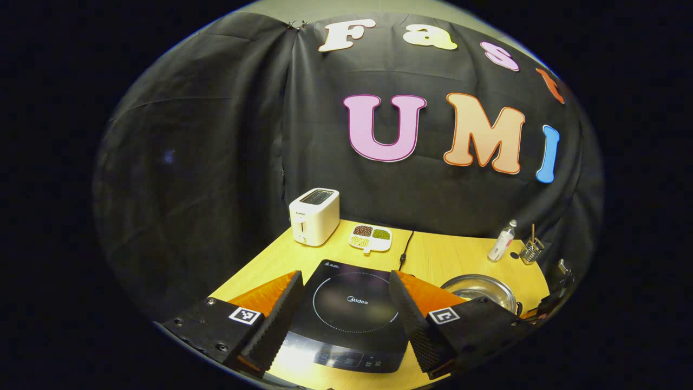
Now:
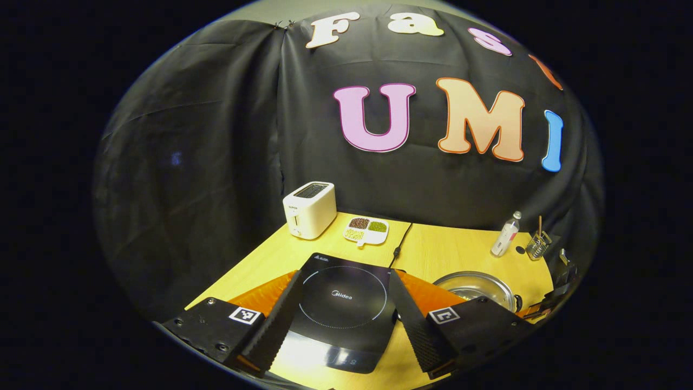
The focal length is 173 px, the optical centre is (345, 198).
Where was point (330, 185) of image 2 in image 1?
[335, 192]
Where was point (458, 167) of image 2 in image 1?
[460, 178]
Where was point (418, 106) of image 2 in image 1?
[426, 119]
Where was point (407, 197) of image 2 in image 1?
[410, 206]
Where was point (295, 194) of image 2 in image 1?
[301, 200]
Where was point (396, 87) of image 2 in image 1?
[407, 99]
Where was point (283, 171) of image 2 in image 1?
[285, 176]
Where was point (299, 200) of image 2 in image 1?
[306, 206]
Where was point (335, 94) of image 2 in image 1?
[346, 101]
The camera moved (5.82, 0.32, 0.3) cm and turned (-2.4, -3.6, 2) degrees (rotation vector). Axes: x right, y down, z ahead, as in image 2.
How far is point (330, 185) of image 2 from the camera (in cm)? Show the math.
Match in image 1: (335, 192)
Lens distortion: small
With the camera's turn undone = (335, 192) rotated by (2.4, 3.6, -2) degrees = (346, 185)
Disparity in x = 346 - 330 = 16 px
Pixels from centre = 346 - 345 = 1 px
Depth = (focal length * move right - pixels from centre * move ahead) / disparity = (173 * 5.82 - 1 * 0.3) / 16 = (1006.86 - 0.3) / 16 = 1006.56 / 16 = 62.9 cm
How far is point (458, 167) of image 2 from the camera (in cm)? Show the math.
Match in image 1: (460, 178)
Lens distortion: too large to triangulate
Estimated depth: about 49.6 cm
